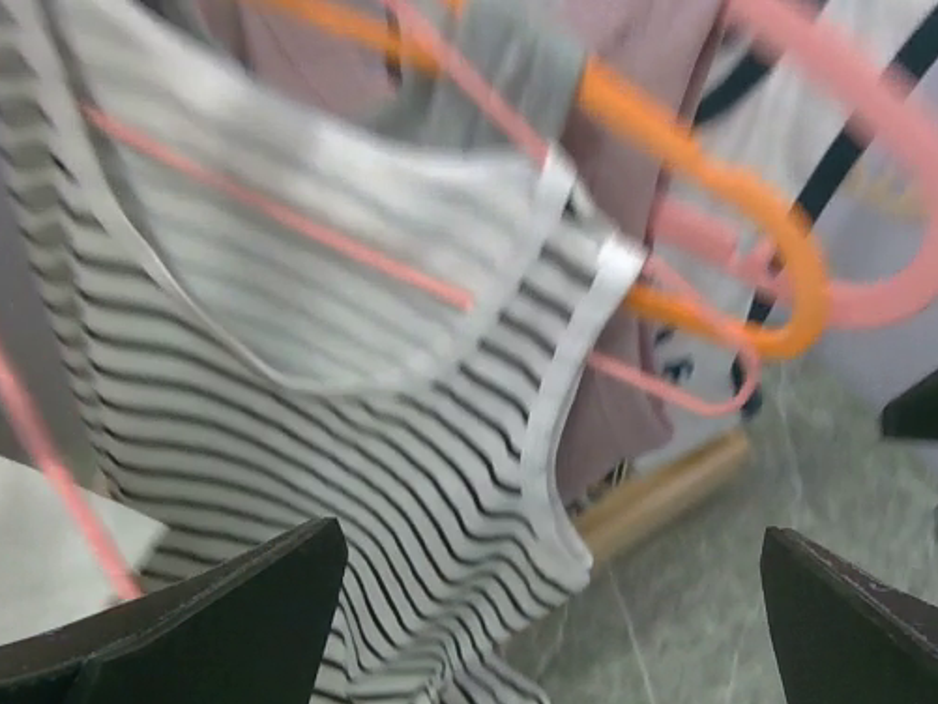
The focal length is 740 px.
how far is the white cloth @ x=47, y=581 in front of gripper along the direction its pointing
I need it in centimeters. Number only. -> 3.4
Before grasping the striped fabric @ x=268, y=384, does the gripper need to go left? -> Yes.
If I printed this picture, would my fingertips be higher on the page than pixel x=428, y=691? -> Yes.
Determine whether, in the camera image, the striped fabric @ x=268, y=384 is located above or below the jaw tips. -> Above.
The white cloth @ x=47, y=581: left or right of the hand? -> left
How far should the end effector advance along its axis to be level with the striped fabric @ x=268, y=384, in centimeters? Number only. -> 16.5
